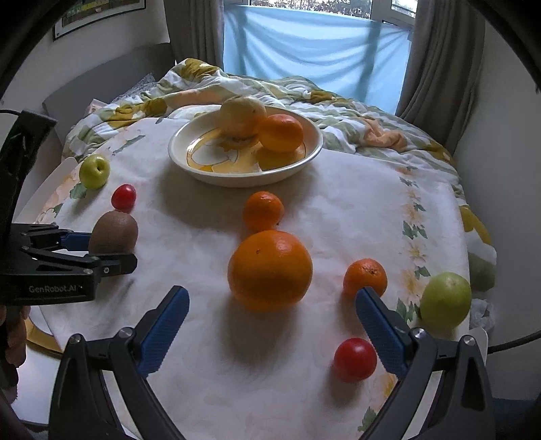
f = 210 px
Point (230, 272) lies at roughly 13.6 centimetres from the camera.
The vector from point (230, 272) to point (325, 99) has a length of 109.2 centimetres.
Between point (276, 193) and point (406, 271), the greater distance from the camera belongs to point (276, 193).
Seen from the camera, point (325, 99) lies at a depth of 89.9 centimetres.
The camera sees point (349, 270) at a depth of 15.4 centimetres.
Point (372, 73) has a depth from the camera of 95.3 centimetres.
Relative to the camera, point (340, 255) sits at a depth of 18.3 centimetres.
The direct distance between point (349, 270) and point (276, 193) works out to 11.6 centimetres.
